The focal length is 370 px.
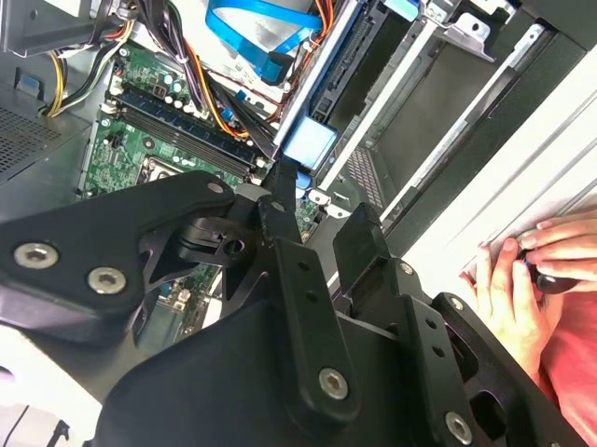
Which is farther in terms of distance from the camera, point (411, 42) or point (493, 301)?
point (493, 301)

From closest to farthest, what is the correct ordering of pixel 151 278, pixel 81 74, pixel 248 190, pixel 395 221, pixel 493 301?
pixel 151 278, pixel 248 190, pixel 395 221, pixel 81 74, pixel 493 301

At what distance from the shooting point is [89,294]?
63mm

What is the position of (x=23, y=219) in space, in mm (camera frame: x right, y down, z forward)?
(-52, 0, 70)

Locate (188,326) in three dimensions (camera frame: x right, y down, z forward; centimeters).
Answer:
(-12.7, 12.4, 43.3)

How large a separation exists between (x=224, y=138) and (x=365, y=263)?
0.850 feet

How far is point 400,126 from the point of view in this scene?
33.5cm

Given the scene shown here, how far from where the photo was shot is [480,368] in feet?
0.336

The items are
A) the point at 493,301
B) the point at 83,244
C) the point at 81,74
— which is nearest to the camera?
the point at 83,244

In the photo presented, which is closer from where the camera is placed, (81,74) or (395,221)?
(395,221)

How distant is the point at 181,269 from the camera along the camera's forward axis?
10.7 cm

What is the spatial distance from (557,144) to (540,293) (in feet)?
0.608

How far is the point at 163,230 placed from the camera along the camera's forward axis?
91 mm

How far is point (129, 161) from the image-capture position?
0.386m

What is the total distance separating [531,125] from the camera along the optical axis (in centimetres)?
36.7

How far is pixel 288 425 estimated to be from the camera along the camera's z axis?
6.3cm

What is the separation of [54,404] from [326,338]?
0.051 meters

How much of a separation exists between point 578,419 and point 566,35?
567 millimetres

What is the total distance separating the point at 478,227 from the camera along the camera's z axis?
1.436 ft

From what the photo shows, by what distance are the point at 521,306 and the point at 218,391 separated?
1.488ft

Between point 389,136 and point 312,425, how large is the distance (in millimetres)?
323

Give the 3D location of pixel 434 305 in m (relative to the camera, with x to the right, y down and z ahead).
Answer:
(0.045, 0.028, 0.120)

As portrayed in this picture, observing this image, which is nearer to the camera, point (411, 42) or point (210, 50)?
point (411, 42)
